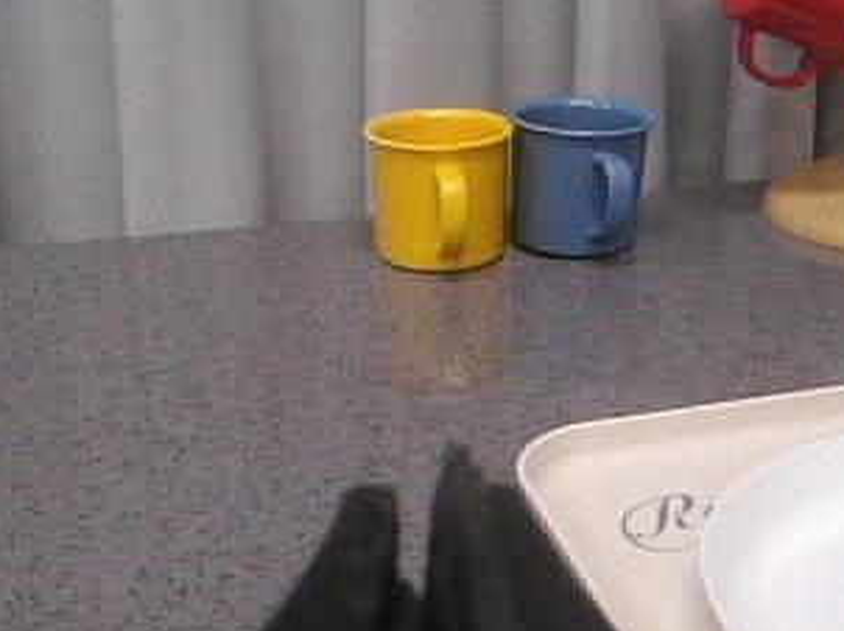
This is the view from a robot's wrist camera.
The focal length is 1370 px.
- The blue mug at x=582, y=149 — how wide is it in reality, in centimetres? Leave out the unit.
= 6.9
